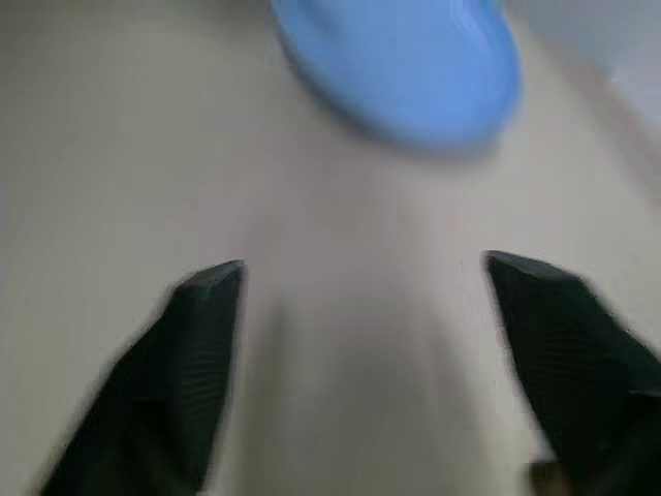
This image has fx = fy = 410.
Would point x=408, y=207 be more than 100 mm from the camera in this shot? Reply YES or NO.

YES

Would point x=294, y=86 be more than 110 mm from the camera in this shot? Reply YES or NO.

YES

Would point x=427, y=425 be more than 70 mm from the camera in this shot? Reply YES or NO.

YES

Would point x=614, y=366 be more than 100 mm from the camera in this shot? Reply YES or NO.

NO

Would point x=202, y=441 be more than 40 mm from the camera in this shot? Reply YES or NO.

YES

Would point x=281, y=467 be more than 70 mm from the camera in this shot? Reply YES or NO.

YES

